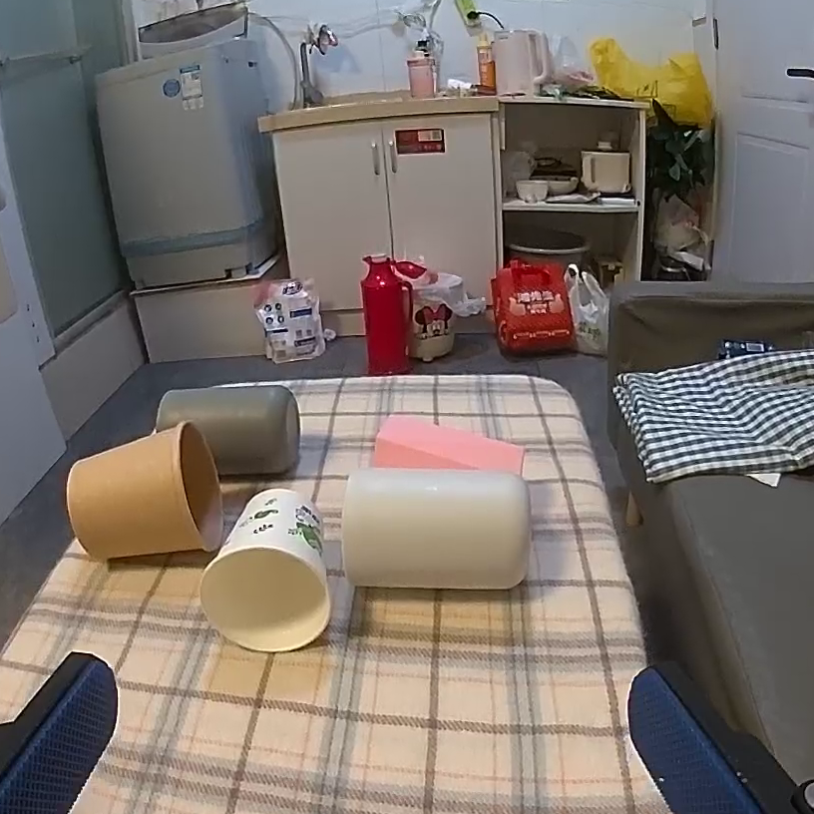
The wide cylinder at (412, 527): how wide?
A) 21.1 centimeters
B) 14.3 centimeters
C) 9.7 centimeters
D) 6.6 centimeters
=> D
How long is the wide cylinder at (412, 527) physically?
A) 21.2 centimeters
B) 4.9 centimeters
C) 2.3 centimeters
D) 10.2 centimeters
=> D
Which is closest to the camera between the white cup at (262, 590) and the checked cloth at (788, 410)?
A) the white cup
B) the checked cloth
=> A
